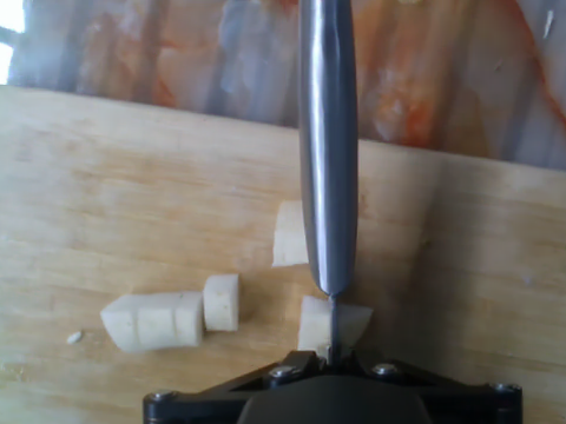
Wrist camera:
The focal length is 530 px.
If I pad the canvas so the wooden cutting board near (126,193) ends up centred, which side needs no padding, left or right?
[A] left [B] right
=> [B]
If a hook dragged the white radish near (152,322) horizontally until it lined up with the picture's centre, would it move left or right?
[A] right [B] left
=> [A]
